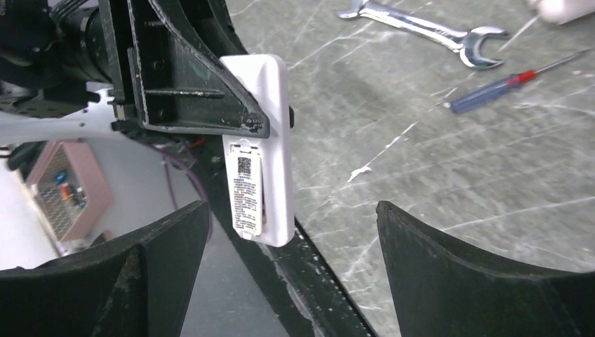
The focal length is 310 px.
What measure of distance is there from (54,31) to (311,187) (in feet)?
1.070

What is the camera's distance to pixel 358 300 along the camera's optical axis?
1.361 feet

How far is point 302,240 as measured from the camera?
0.454m

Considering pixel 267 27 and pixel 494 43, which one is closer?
pixel 494 43

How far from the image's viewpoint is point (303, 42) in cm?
45.1

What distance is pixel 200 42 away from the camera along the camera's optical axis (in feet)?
0.586

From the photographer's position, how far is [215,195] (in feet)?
1.731

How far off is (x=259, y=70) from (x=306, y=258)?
0.336 m

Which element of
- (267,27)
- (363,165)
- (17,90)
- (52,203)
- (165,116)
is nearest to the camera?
(165,116)

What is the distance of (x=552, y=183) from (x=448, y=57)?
0.584 feet

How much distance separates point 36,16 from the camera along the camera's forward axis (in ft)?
0.638

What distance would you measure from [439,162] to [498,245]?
112 mm

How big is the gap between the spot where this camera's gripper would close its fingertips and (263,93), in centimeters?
7.2

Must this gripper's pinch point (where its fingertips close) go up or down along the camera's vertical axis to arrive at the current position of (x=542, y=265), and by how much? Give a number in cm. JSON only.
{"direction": "down", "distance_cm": 8.6}

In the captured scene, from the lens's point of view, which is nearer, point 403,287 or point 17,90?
point 403,287

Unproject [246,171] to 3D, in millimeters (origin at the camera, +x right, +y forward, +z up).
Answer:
(-37, 199, -3)

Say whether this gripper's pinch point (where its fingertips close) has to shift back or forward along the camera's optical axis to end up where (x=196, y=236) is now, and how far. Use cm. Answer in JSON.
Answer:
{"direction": "back", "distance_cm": 1.9}

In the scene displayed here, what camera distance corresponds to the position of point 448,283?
2.91 inches

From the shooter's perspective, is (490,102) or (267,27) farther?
(267,27)

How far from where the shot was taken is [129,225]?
0.644 m

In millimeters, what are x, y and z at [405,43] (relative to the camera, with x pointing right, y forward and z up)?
(129, 384, 156)

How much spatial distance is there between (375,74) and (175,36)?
29.0cm

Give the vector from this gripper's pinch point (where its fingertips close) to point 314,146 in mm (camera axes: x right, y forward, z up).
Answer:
(23, 295, 49)

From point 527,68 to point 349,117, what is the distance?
0.672 ft

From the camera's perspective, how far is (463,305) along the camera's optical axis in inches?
2.65

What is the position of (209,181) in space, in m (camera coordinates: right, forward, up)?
(-0.164, 0.533, -0.025)

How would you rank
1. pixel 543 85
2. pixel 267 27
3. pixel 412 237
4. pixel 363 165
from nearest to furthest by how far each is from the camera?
pixel 412 237 → pixel 543 85 → pixel 363 165 → pixel 267 27
